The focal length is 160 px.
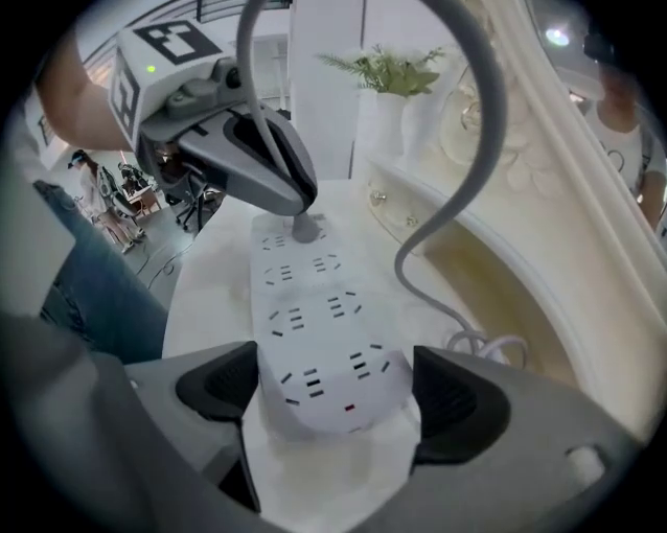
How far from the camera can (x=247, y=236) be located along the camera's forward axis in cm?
21.7

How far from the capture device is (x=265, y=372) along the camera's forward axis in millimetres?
74

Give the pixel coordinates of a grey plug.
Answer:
[306, 226]

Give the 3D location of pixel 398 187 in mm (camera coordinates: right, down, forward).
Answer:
(84, -102, 182)

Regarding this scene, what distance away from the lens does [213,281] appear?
0.159 m

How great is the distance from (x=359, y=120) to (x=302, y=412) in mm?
818

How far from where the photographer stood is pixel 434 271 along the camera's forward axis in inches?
7.05

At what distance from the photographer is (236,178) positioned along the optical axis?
0.287 ft

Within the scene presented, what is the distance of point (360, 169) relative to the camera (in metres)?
0.627

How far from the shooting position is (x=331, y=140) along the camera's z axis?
22.58 inches

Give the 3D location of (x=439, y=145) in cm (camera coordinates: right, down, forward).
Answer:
(18.2, -20.8, 20.1)

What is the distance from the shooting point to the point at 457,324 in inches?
5.19

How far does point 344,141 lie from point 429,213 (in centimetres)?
65.7

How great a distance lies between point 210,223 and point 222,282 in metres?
0.162

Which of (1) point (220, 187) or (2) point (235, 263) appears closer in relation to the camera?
(1) point (220, 187)

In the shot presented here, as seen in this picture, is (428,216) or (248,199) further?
(428,216)

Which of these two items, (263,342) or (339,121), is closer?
(263,342)

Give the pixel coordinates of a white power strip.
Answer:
(313, 313)

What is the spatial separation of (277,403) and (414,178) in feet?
0.695
